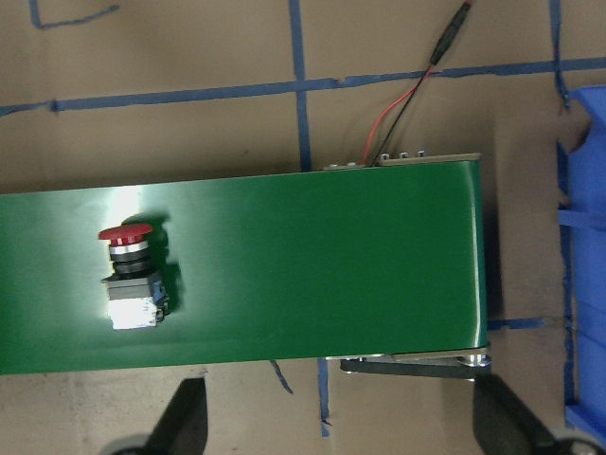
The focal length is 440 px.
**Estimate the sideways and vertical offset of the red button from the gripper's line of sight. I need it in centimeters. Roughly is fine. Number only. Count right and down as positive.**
-15, -3

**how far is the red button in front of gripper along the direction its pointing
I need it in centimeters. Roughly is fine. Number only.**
18

